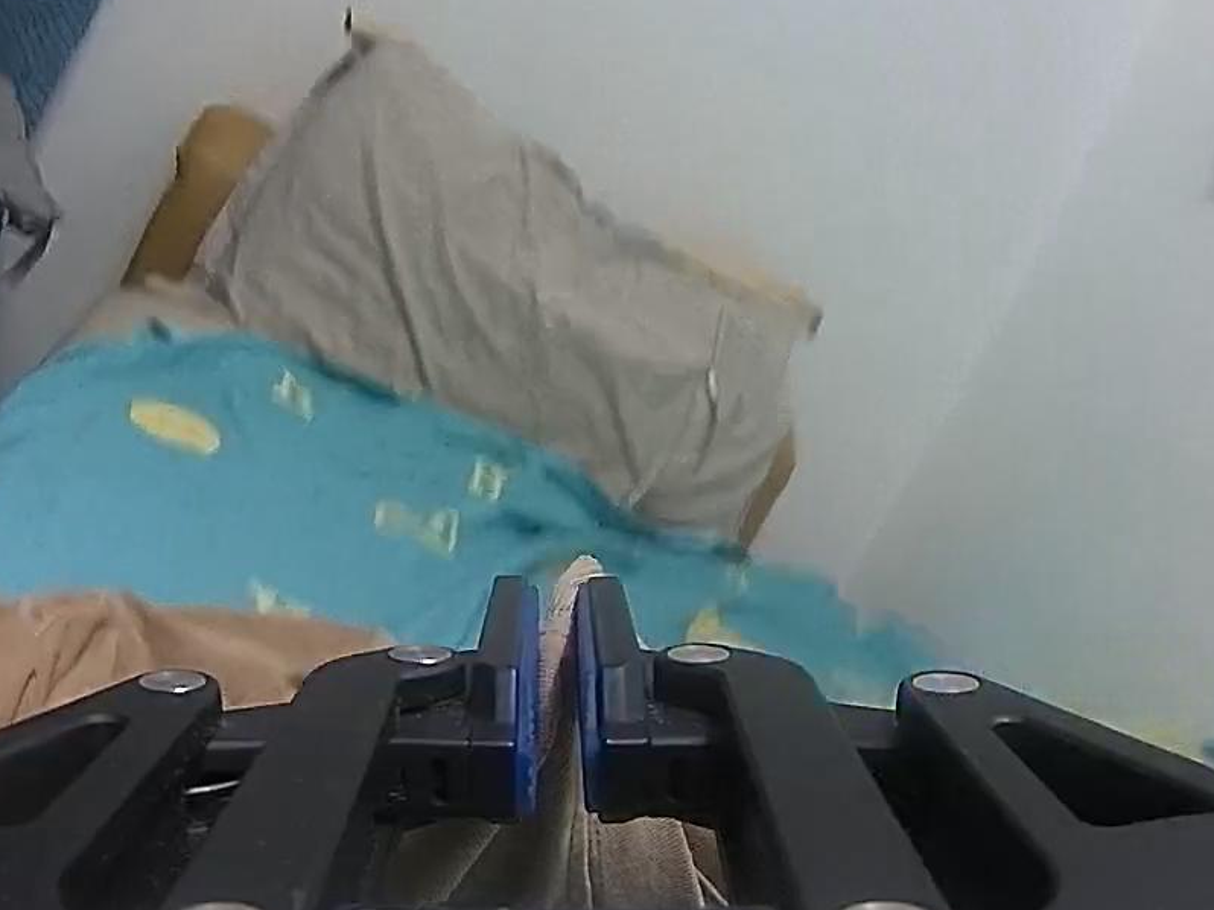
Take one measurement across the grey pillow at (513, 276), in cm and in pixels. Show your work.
Physical size ≈ 69.2 cm
Edge pixels: (264, 152), (789, 415)
Size in pixels = √((789 - 264)² + (415 - 152)²) = 587 px
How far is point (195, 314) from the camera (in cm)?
105.1
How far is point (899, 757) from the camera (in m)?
0.09
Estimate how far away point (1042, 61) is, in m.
1.55
